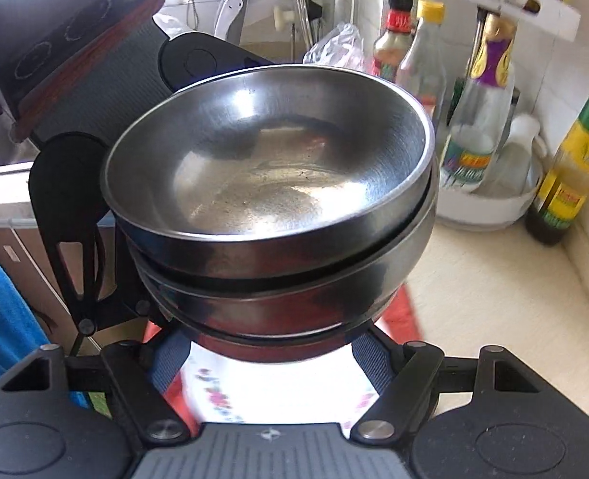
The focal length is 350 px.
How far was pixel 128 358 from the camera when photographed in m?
0.08

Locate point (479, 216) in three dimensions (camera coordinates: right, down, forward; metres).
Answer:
(0.237, -0.029, 0.417)

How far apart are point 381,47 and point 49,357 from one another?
1.545 feet

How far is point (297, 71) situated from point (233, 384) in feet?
0.82

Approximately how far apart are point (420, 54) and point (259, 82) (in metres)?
0.32

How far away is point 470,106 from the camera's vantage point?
1.112ft

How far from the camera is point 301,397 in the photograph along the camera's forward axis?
282 mm

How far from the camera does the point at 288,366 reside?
30.2 centimetres

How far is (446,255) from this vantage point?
411mm

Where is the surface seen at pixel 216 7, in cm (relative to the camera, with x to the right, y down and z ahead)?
(-18.0, -56.9, 73.4)

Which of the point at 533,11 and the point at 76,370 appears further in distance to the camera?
the point at 533,11

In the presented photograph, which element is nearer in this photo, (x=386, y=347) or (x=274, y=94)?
(x=386, y=347)

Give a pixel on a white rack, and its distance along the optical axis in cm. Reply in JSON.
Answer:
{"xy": [493, 204], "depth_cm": 40.1}

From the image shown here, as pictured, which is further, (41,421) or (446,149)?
(446,149)

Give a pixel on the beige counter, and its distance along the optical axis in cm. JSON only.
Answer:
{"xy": [507, 315], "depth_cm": 35.3}

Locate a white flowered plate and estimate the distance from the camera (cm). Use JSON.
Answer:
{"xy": [267, 392], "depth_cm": 28.5}

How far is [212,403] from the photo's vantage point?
0.827ft

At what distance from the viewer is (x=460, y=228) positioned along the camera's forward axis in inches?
17.44

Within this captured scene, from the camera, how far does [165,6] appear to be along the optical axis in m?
0.74

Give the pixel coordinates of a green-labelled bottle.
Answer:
(579, 156)

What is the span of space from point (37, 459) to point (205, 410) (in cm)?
23.1
